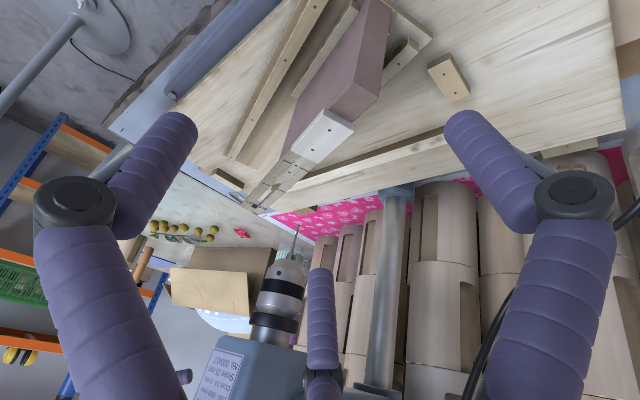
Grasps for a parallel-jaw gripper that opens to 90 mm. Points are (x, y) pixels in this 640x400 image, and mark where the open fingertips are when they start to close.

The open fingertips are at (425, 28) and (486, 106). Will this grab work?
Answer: No

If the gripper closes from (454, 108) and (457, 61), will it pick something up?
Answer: No

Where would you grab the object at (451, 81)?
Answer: [[421, 89], [481, 62]]

